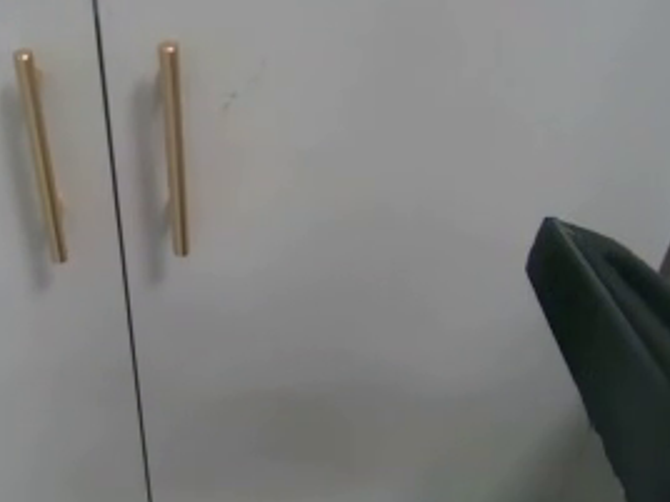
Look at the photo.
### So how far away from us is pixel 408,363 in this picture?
Close to 73.1 centimetres.

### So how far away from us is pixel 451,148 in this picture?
Close to 58.9 centimetres.

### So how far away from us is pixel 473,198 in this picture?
Close to 62.5 centimetres.

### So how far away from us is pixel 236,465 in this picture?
Close to 78.4 centimetres.

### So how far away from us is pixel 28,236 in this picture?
Close to 56.2 centimetres.

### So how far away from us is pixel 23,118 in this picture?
Close to 49.6 centimetres.

